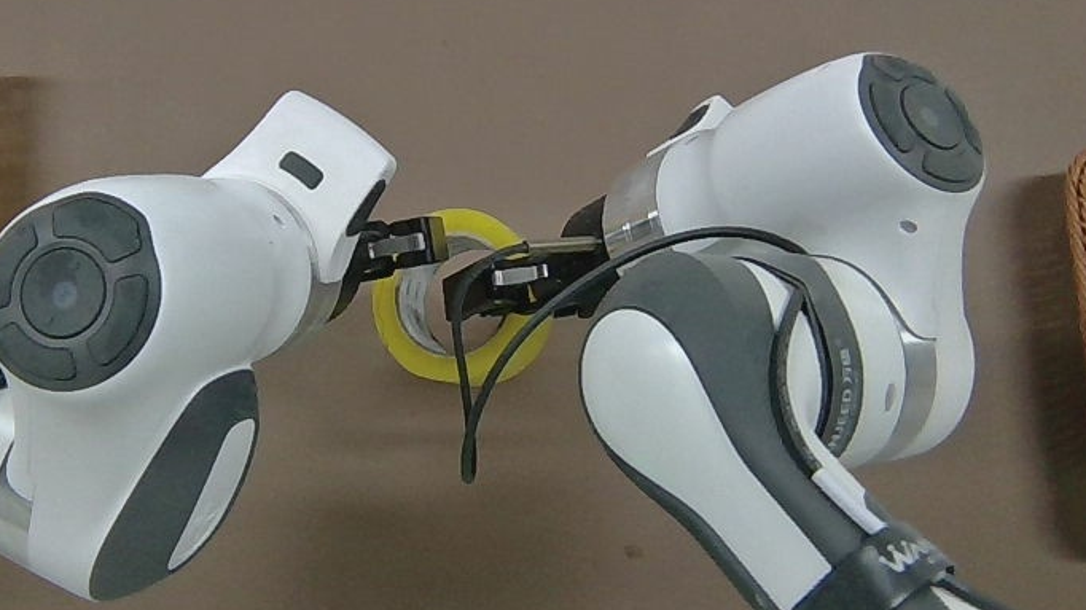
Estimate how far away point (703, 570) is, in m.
0.849
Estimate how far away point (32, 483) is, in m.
0.425
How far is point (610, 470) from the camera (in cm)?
85.9
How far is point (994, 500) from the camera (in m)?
0.855
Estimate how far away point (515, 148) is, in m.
0.892
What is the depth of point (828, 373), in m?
0.434
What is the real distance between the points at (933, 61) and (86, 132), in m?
0.700
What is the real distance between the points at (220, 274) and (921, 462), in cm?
65.6
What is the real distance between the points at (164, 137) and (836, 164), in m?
0.586
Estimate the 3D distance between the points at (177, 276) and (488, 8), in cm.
57.2
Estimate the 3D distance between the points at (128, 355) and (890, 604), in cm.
27.3
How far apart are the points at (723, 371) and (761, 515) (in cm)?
5.4
